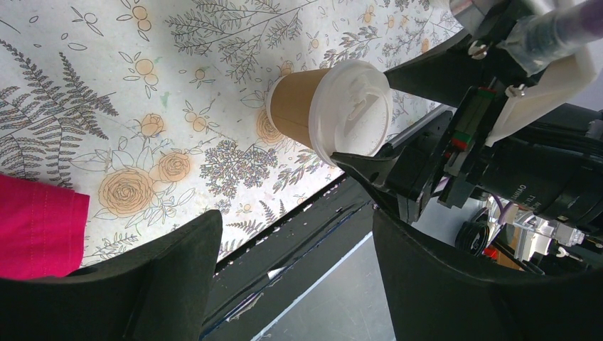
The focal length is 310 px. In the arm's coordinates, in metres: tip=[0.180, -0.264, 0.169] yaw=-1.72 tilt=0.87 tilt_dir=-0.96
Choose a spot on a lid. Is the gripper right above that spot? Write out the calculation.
Lid: pixel (353, 103)
Going straight down, the gripper lands at: (180, 151)
Error right in the image ~ 0.100 m
Error up in the image ~ 0.042 m
Image right, in the arm's axes = (cos(yaw), sin(yaw)) = (cos(-1.72), sin(-1.72)) = (-0.149, -0.989)
Image up, in the arm's axes = (-sin(yaw), cos(yaw)) = (0.989, -0.149)
Move = error right * image right + error up * image up = 0.100 * (-0.149, -0.989) + 0.042 * (0.989, -0.149) = (0.027, -0.105) m
Target = tip + move = (0.180, -0.264) + (0.027, -0.105) = (0.207, -0.369) m
Length of the move = sqrt(0.027**2 + (-0.105)**2) = 0.108 m
Lined up (within 0.02 m)? 0.108 >= 0.02, so no
